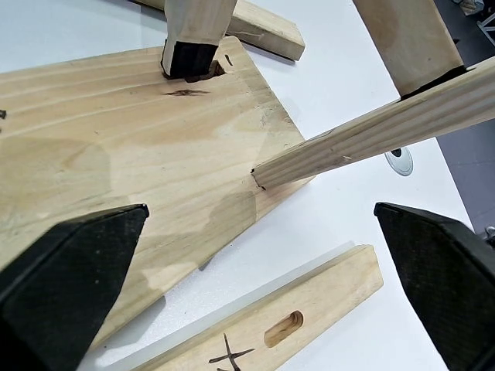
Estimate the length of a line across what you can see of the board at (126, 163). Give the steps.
Physical span ≈ 14.7 cm
Opposite edges: (51, 66), (203, 262)
Span in the image = √((203 - 51)² + (262 - 66)²) = 248 px
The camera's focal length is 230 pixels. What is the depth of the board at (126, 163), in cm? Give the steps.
Depth = focal length × physical span / span in the image = 230 × 14.7 / 248 = 13.6 cm
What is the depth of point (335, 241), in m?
0.228
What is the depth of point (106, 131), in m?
0.140
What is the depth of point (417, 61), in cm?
10.1
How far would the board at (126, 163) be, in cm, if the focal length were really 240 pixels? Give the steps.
Depth = focal length × physical span / span in the image = 240 × 14.7 / 248 = 14.2 cm
